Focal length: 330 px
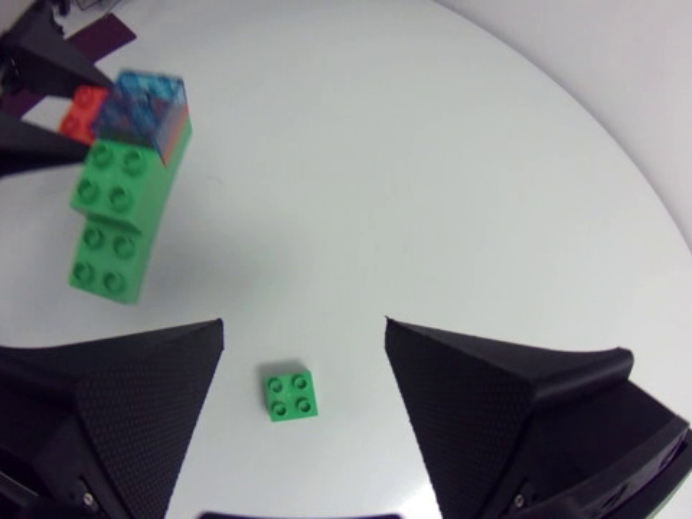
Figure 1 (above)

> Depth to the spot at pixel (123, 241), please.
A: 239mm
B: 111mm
B
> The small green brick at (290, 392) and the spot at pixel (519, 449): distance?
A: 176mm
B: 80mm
A
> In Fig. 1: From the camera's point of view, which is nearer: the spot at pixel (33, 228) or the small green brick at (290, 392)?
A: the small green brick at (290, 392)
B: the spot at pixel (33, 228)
A
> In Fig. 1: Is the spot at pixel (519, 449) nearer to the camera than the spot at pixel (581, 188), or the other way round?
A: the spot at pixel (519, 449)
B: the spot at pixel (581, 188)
A
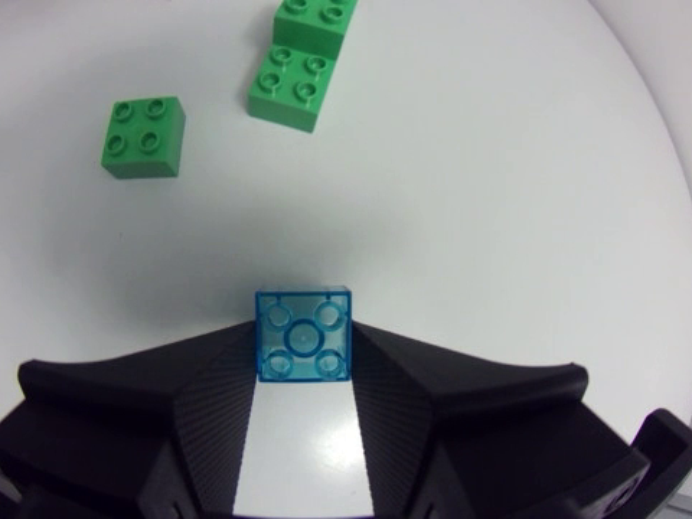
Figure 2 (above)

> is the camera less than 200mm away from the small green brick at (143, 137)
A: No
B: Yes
B
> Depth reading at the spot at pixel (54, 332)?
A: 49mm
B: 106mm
B
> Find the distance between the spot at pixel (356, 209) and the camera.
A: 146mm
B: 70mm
A
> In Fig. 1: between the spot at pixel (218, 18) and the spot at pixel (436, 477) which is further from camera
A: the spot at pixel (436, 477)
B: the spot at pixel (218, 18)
B
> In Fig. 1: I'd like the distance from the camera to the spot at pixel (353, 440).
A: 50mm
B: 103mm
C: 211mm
C
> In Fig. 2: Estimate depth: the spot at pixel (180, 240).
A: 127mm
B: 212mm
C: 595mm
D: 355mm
A
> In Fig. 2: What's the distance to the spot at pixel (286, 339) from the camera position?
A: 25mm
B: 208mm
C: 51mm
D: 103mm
D
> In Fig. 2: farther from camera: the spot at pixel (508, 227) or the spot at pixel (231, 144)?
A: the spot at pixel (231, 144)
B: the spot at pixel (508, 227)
B
